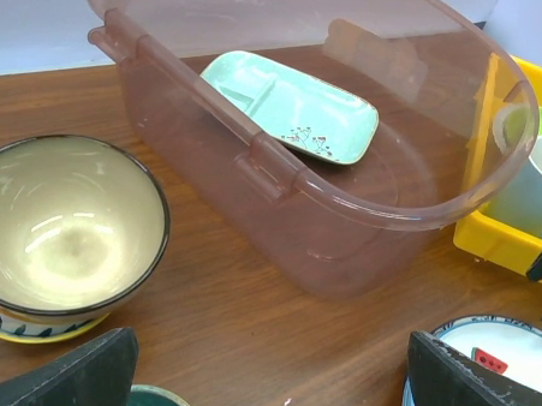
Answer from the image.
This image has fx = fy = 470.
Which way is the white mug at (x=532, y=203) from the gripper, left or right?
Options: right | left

right

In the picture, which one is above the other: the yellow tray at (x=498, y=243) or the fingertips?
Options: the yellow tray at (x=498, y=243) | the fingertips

the yellow tray at (x=498, y=243)

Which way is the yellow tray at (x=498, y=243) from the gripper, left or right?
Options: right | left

right

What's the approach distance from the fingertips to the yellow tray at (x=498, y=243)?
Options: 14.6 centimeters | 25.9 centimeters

25.9 centimeters

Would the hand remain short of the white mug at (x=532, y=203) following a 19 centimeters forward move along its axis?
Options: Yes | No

Yes

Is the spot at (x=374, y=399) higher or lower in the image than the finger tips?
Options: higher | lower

lower

